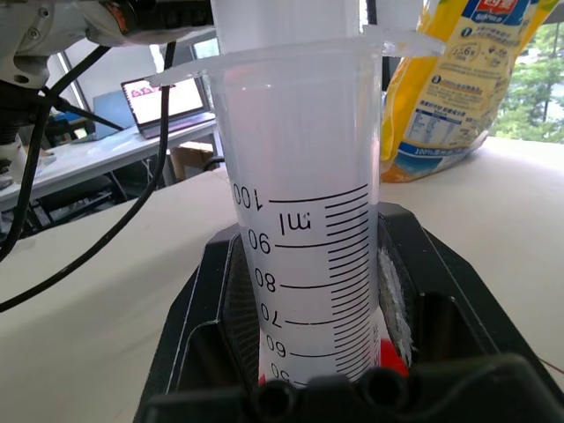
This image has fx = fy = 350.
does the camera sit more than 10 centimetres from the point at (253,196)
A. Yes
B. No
B
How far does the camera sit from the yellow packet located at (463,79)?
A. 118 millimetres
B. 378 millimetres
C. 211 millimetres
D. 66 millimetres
B
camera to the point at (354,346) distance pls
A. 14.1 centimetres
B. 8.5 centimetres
B
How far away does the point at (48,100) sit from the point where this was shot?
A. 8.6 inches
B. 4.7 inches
A
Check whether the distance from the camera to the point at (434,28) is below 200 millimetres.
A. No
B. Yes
A
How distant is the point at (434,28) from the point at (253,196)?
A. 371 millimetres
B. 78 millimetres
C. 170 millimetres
A
